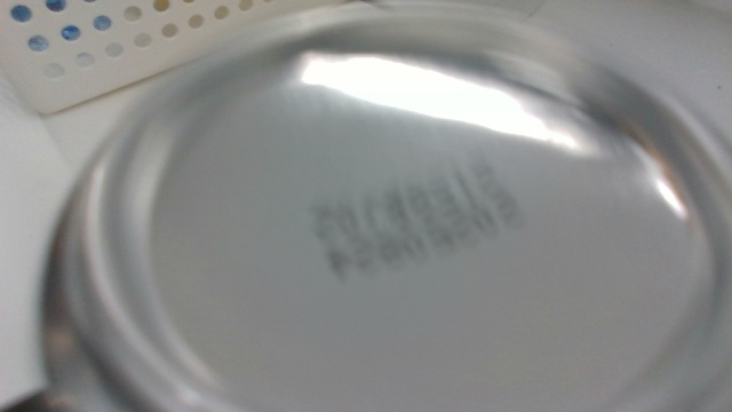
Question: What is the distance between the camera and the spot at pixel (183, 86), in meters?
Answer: 0.265 m.

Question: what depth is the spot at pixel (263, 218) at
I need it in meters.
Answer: 0.217 m.

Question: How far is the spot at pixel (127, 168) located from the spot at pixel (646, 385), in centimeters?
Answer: 21.0 cm.

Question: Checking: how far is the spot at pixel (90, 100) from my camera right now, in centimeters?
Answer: 26.7 cm.

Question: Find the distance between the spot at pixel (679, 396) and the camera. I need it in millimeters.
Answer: 88 mm.

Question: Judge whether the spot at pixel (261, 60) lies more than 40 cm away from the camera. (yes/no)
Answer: No.

